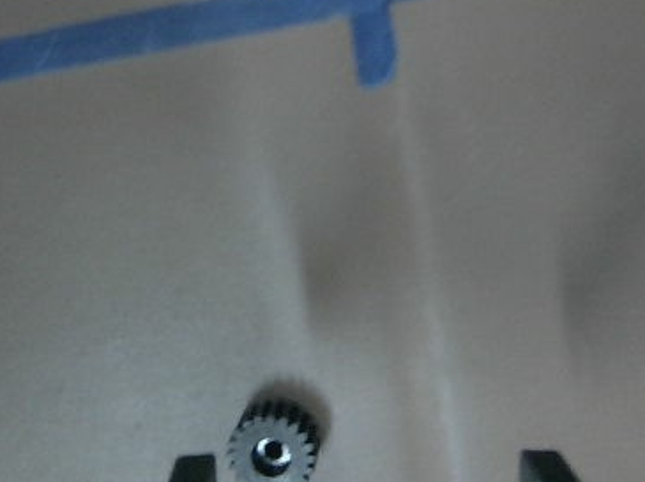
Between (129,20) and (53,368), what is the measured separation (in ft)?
0.299

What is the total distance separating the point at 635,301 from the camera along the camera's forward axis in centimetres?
19.9

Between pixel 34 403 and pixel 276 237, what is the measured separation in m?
0.079

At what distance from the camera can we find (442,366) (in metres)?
0.206

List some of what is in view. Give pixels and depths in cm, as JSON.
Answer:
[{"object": "gear", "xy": [273, 452], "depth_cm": 21.2}]

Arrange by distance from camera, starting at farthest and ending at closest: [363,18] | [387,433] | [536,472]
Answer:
[387,433] → [363,18] → [536,472]

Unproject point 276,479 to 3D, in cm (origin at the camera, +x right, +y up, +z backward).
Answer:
(-1.2, -6.1, -21.2)

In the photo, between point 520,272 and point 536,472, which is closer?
point 536,472

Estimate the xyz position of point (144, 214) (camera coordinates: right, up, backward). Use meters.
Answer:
(-0.044, 0.007, -0.204)

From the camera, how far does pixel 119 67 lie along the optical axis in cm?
19.7

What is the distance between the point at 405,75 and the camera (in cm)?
19.2

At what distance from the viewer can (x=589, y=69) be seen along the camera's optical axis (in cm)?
18.9

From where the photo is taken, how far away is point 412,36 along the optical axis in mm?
190

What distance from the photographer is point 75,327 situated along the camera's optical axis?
211mm

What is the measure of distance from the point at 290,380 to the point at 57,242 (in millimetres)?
68

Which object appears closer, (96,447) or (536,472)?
(536,472)

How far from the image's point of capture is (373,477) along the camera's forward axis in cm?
21.3

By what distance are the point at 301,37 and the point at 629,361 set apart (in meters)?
0.111
